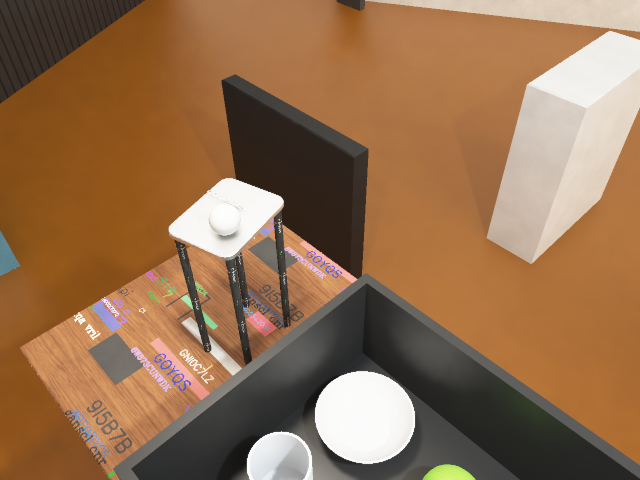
1. Q: distance between the bowl at (x=365, y=417) and point (x=219, y=158)? Report lengths in inches.
approximately 71.9 inches
2. I want to know how far the ball at (x=224, y=219) is from the camera. Report lengths in inches.
approximately 27.0 inches
3. I'd like the distance from the camera to the bowl at (x=365, y=417). Report lengths in inches.
approximately 32.1 inches
4. Compare the depth of point (x=368, y=406) and point (x=219, y=158). Which is farther?
point (x=219, y=158)
5. Determine whether point (x=393, y=333) or point (x=387, y=34) is closer to the camera.
point (x=393, y=333)
